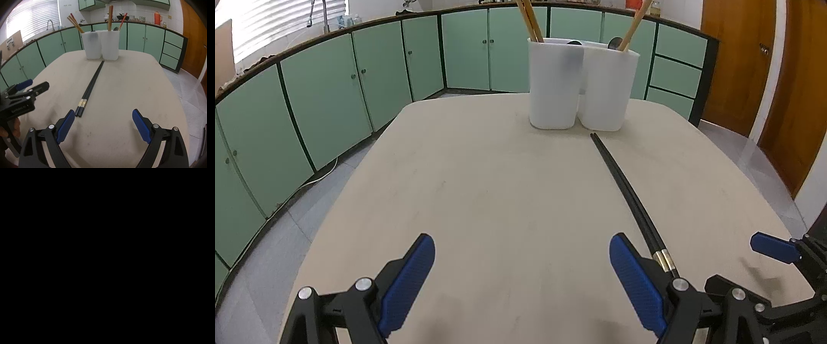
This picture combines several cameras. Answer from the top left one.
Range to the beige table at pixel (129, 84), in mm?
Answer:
196
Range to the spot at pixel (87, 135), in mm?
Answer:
113
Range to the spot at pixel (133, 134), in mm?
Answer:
108
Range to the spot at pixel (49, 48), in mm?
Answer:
1051
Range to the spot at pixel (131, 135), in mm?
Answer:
107
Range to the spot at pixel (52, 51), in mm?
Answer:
1117
